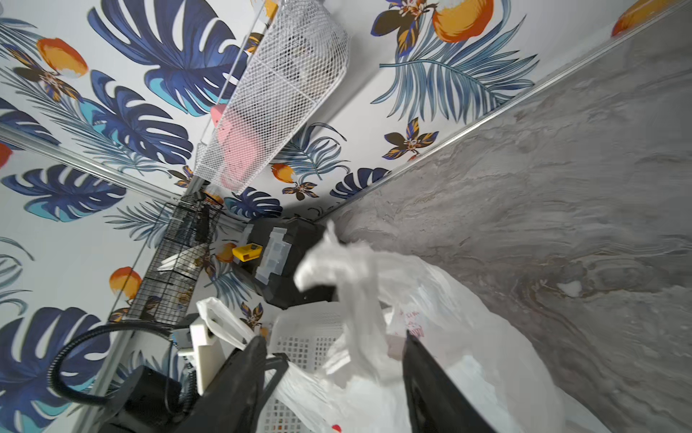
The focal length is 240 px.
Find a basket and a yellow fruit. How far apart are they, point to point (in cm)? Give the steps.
Basket: at (299, 60), depth ~ 37.1 cm
Yellow fruit: at (460, 17), depth ~ 37.6 cm
Difference in the image plane ~ 25.9 cm
Depth difference = 37.6 - 37.1 = 0.5 cm
Straight-line distance = sqrt(difference in the image plane**2 + depth difference**2) = sqrt(25.9**2 + 0.5**2) = 25.9 cm
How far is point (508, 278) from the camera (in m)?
0.353
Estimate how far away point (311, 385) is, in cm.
29.0
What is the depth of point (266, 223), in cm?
71.9
